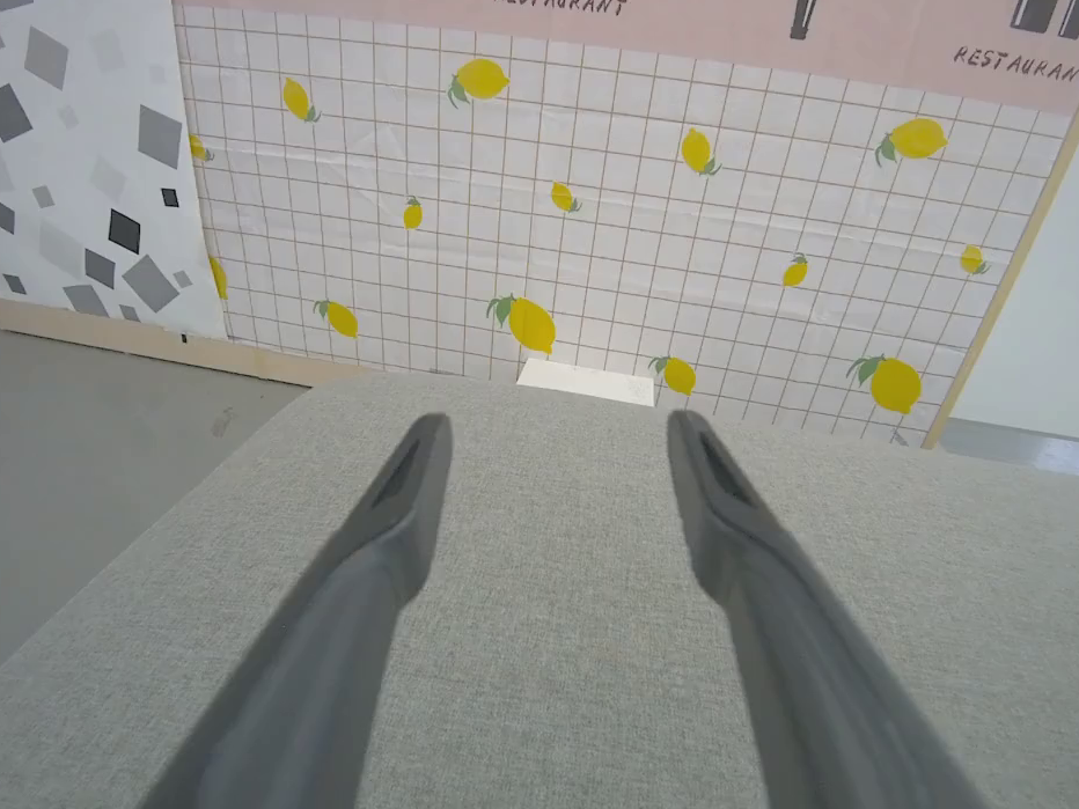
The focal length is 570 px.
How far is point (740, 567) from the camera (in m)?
0.08
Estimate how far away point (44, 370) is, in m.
1.06
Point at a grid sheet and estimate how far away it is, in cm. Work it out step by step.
Location: (654, 276)
Endpoints: (196, 163), (1001, 279)
Apparent size = √((1001 − 196)² + (279 − 163)²) = 813 px
True size ≈ 122.5 cm
Depth = focal length × true size / apparent size = 570 × 122.5 / 813 = 85.9 cm
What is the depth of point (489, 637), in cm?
24.1
